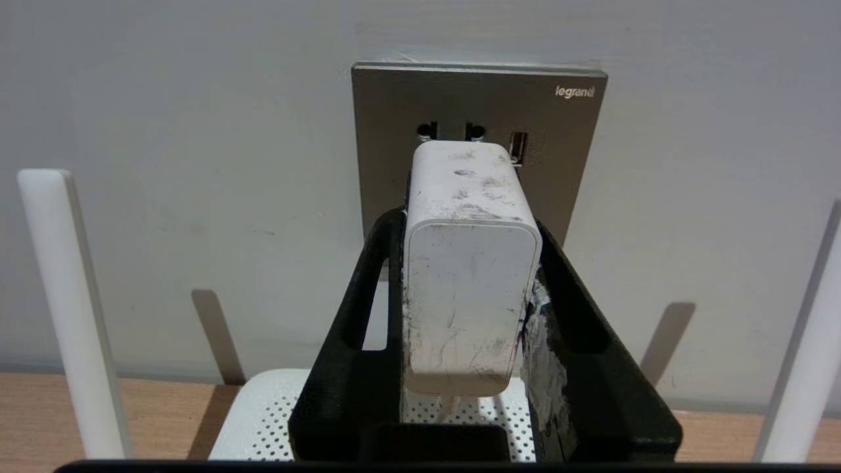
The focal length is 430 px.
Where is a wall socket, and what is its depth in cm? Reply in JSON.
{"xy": [387, 131], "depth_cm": 15.1}
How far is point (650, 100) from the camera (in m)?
0.150
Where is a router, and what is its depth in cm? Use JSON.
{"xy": [256, 420], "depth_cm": 20.0}
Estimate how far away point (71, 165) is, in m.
0.175
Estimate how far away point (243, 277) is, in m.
0.205
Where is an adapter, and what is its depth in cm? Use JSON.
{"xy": [467, 276], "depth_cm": 9.7}
